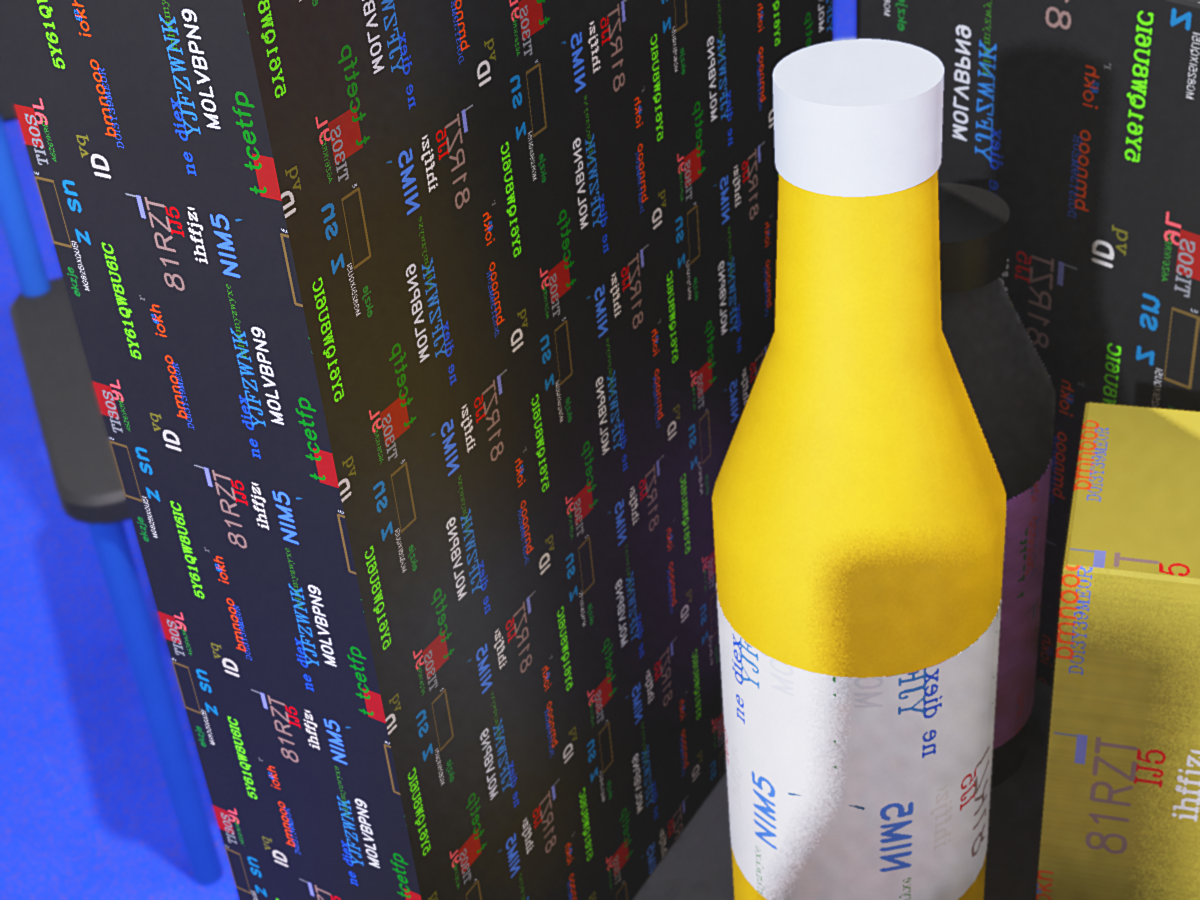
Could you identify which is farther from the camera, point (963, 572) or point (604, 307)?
point (604, 307)

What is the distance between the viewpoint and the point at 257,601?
13.54 inches

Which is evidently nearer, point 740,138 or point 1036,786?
point 740,138

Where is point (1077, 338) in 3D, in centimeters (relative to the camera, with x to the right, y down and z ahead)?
(12.0, -2.8, 45.2)

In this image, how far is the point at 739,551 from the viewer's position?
35.9 cm

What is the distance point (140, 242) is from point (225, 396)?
0.030 m

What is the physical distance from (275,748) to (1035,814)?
0.709 feet

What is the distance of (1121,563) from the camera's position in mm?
357

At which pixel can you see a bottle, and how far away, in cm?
(858, 517), 34.3 cm

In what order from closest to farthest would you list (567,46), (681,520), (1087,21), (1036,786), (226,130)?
1. (226,130)
2. (567,46)
3. (1087,21)
4. (681,520)
5. (1036,786)

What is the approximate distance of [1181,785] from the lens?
1.251 ft

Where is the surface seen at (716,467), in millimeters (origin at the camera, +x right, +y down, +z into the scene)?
(29, 4, 446)

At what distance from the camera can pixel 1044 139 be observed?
433 mm

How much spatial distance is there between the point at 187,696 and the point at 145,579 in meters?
1.816

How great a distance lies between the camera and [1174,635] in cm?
36.0

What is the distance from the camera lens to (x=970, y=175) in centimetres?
45.5

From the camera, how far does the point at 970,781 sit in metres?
0.388

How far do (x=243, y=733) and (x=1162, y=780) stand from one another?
194 mm
